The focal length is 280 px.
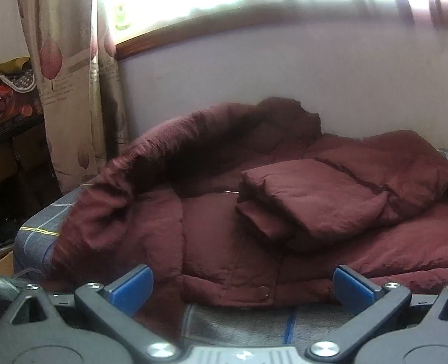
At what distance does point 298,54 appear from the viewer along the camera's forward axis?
67.0 centimetres

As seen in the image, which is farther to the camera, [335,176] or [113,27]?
[113,27]

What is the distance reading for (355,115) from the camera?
26.05 inches

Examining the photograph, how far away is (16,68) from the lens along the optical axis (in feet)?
2.794

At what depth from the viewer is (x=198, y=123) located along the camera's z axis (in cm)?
37.7

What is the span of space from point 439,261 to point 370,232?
0.087 meters

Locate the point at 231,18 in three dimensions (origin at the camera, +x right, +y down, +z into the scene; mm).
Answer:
(15, -472, 700)

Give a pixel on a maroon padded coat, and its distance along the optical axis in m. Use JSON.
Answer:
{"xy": [321, 221], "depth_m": 0.251}

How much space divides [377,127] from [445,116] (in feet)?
0.678

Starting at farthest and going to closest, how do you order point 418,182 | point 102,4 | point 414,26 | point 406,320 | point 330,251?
1. point 102,4
2. point 414,26
3. point 418,182
4. point 330,251
5. point 406,320

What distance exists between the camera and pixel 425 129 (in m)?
0.582

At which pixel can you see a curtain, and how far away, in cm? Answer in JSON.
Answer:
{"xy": [67, 63], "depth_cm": 73.0}

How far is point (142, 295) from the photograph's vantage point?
105mm

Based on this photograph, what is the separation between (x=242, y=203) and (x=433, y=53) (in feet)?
2.140

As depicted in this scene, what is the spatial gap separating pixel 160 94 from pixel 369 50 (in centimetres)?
66.0

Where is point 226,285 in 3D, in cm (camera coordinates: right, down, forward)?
(0.2, 10.2, 26.0)

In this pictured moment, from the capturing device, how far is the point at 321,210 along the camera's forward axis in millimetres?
268

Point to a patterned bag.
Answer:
[8,97]

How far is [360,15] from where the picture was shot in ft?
1.831

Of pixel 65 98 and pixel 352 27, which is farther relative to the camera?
pixel 65 98
